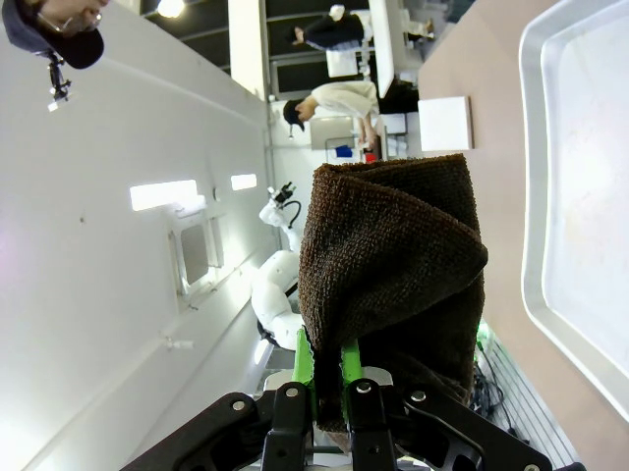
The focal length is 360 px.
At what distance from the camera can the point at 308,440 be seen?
0.293 feet

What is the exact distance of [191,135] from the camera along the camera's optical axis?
3.308m

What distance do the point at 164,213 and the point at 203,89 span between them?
1.615 metres

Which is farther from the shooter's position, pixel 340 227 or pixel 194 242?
pixel 194 242

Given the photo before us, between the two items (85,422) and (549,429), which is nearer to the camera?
(549,429)

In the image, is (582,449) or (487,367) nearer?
(582,449)

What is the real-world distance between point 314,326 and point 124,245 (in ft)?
8.305

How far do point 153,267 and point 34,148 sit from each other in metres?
1.380

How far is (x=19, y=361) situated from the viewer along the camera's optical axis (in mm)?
1279

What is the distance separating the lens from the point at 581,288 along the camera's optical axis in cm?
31.2

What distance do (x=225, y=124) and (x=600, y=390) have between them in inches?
174.91

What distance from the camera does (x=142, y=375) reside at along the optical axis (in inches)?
90.68

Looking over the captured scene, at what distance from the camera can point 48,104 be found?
1541mm

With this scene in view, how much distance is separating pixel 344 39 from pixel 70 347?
4054mm

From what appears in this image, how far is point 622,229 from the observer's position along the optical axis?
0.782 feet

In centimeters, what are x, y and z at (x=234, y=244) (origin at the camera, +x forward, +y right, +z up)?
(425.6, -96.4, -2.4)

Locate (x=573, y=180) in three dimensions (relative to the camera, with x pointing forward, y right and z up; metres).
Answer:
(0.317, 0.283, 0.069)

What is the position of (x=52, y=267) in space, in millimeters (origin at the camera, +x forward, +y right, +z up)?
(1610, -1447, -136)

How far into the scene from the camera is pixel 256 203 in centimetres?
511.0

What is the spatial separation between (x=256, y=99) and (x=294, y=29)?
175.1 cm

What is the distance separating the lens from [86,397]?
1.717m

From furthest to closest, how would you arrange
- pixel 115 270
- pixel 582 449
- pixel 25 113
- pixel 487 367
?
pixel 115 270 → pixel 25 113 → pixel 487 367 → pixel 582 449

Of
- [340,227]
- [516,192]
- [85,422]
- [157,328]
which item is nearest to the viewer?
[340,227]
